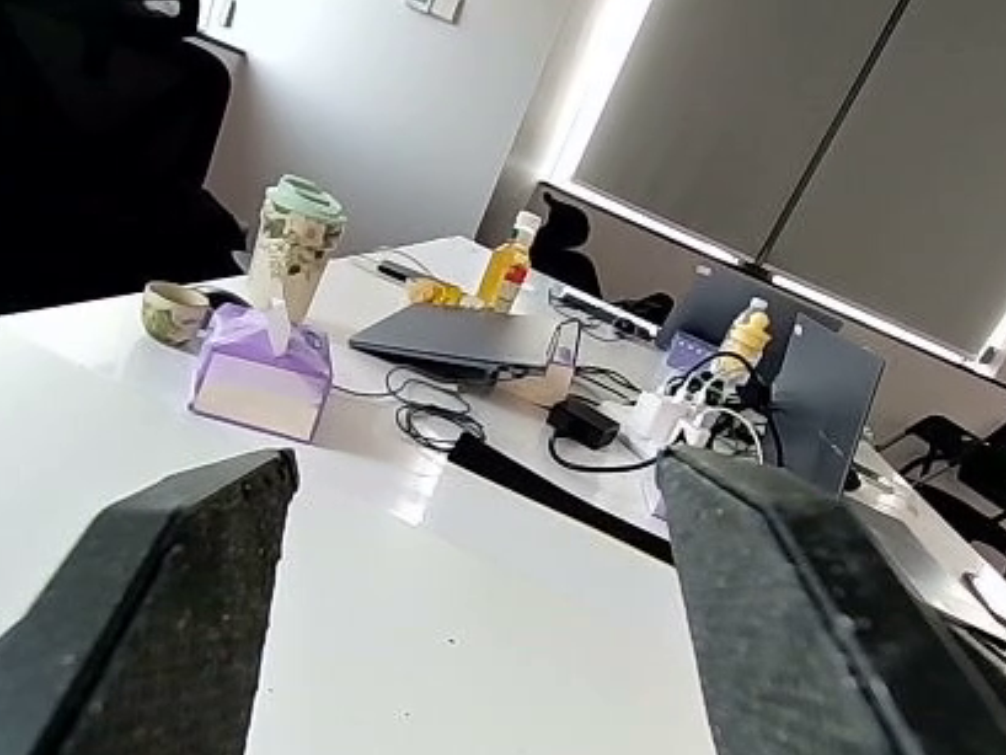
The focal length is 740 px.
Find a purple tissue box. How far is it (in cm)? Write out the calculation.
Location: (249, 384)
Edge pixels: (199, 354), (330, 389)
Span in pixels = √((330 − 199)² + (389 − 354)²) = 136 px
True span ≈ 10.1 cm
Distance = focal length × true span / span in pixels = 740 × 10.1 / 136 = 55.0 cm
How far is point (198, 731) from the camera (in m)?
0.071
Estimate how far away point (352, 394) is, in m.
0.727
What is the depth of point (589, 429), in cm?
87.8
